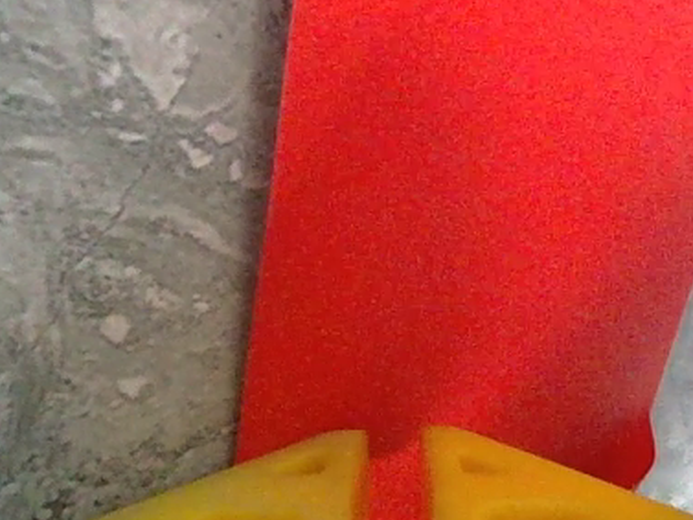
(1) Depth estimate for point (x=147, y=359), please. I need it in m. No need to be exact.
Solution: 0.07 metres.
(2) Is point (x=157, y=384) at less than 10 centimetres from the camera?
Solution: Yes.
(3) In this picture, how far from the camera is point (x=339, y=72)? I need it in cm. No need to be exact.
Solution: 7 centimetres.
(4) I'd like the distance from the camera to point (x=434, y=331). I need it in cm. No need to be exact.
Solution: 9 centimetres.
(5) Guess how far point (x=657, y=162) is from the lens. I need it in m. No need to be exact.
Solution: 0.11 metres.
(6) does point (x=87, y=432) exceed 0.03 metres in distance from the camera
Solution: Yes.
